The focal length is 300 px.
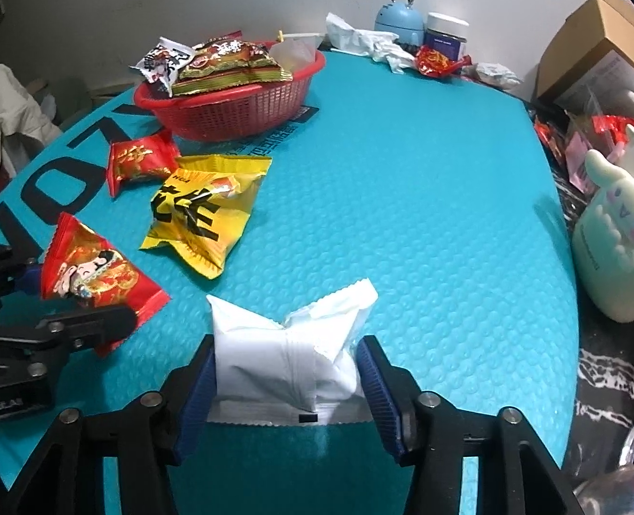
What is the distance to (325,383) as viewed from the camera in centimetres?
10.3

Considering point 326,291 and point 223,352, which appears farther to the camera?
point 326,291

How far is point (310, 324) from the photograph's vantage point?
11.0 cm

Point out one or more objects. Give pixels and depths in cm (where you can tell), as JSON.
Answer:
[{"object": "pale plush toy", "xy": [619, 243]}, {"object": "plain white packet", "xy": [283, 349], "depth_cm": 9.9}]

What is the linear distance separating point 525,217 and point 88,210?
1.123 feet

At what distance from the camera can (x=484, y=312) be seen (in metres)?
0.14

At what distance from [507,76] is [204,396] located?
0.53 meters

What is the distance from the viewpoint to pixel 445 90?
1.044 feet

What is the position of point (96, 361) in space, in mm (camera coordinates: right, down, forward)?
(-118, 57, 119)

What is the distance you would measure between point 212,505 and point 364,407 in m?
0.08

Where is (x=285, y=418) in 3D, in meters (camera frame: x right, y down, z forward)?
(-0.012, 0.066, 0.107)

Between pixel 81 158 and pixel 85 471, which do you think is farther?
pixel 81 158

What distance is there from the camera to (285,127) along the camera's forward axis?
9.81 inches

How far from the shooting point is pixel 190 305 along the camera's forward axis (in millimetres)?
143

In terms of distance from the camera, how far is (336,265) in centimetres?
15.7

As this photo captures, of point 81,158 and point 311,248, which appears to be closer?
point 311,248

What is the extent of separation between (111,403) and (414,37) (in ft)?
1.82

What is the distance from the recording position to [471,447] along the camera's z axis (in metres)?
0.06
